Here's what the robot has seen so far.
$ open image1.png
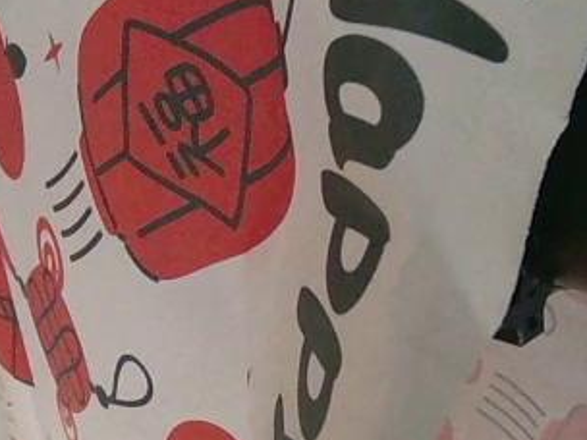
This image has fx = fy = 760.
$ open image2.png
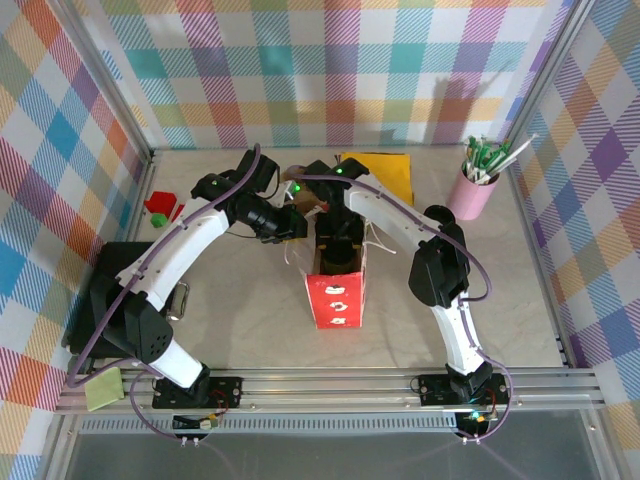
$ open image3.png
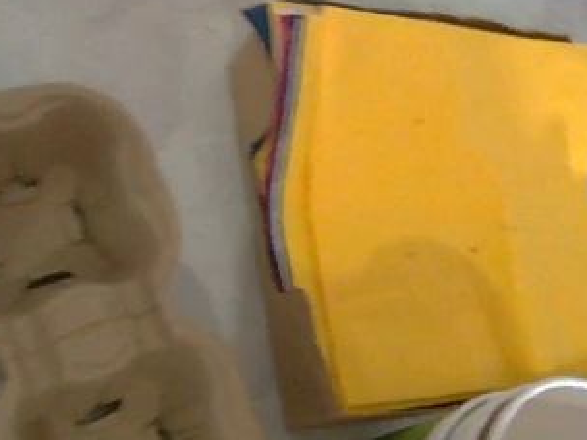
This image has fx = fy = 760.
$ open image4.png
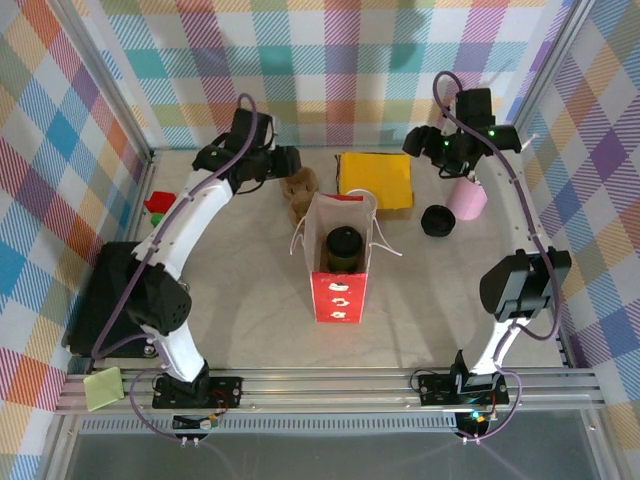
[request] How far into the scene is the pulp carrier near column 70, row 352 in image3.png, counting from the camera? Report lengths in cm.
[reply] Around 28.5 cm
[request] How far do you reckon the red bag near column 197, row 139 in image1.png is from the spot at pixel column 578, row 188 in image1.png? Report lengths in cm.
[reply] Around 5.5 cm
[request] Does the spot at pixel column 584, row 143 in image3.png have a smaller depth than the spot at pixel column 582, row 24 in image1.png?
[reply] No
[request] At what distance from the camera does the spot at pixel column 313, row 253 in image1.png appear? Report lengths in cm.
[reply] Around 8.2 cm
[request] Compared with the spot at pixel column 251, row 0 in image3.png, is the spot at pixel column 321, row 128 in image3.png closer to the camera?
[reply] Yes
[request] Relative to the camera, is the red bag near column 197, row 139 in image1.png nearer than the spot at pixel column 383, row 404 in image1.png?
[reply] No
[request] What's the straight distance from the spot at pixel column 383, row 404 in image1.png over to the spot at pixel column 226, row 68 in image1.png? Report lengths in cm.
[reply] Around 5.8 cm
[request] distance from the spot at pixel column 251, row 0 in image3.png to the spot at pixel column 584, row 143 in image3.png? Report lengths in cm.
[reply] Around 21.6 cm
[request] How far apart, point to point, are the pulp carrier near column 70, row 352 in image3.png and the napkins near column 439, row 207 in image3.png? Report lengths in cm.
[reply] Around 21.4 cm
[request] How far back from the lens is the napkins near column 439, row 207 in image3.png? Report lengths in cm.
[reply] Around 41.1 cm
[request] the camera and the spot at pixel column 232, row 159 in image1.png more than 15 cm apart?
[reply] No
